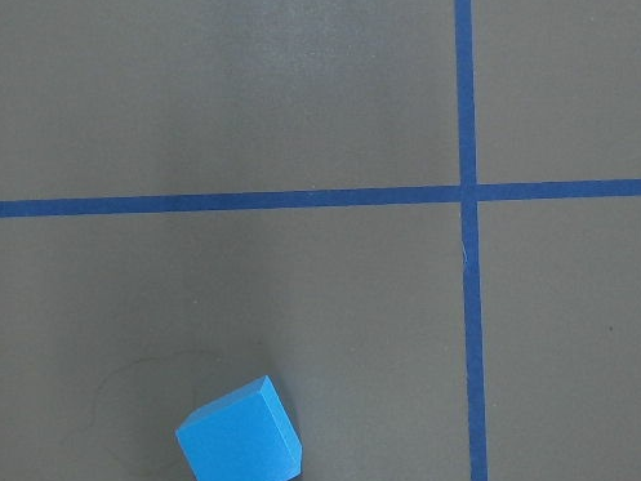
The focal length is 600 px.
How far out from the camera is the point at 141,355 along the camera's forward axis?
360 millimetres

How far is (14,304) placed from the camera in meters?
0.360

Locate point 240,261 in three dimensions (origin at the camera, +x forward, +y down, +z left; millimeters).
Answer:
(364, 13, 49)

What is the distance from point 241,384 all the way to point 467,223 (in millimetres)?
170

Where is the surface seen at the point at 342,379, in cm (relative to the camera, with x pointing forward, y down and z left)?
(36.1, 8.5, -1.3)

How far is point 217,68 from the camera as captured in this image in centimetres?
37.0

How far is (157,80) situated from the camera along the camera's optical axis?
0.369 meters

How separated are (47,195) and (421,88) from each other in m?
0.240

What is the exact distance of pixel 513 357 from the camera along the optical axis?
1.193 feet

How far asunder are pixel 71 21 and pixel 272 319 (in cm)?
22.4

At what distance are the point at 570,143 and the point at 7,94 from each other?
0.349 metres

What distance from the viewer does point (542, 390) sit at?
0.363m

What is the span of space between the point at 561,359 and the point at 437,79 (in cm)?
18.7

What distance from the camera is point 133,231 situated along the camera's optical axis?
364 mm

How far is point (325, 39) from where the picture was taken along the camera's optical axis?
373 millimetres

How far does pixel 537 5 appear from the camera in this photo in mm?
376

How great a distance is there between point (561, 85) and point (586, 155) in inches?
1.79

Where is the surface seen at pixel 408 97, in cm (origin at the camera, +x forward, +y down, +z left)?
(37.1, -8.8, -5.4)
